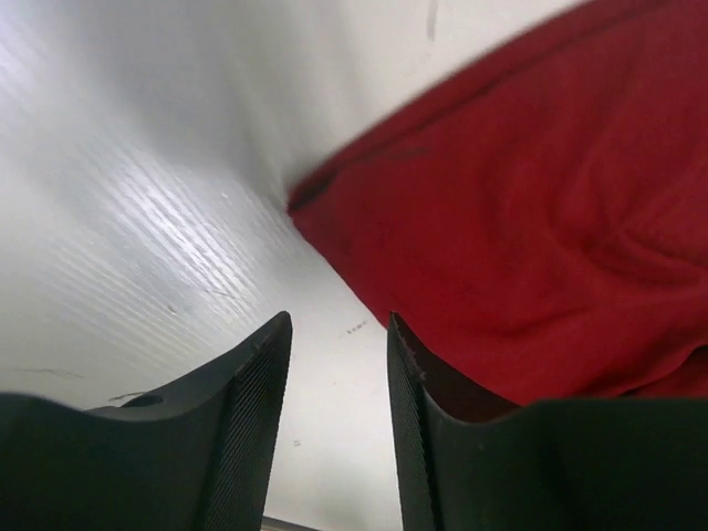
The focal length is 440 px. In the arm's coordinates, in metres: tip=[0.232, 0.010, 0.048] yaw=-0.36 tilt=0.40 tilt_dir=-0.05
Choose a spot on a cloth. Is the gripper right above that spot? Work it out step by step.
Cloth: pixel (522, 212)
Going straight down, the gripper lands at: (303, 247)
Error right in the image ≈ 0.106 m
Error up in the image ≈ -0.006 m (measured in the arm's xy plane; from this camera angle, the point appears above the landing spot)
Image right, in the arm's axes = (cos(yaw), sin(yaw)) = (cos(-0.36), sin(-0.36)) = (0.936, -0.352)
Image up, in the arm's axes = (-sin(yaw), cos(yaw)) = (0.352, 0.936)
Move = error right × image right + error up × image up = 0.106 × (0.936, -0.352) + (-0.006) × (0.352, 0.936) = (0.097, -0.043) m
Goal = tip + move = (0.232, 0.010) + (0.097, -0.043) = (0.329, -0.033) m
Distance to move = √(0.097² + (-0.043)²) = 0.106 m
Lined up (within 0.02 m)? 0.106 ≥ 0.02, so no
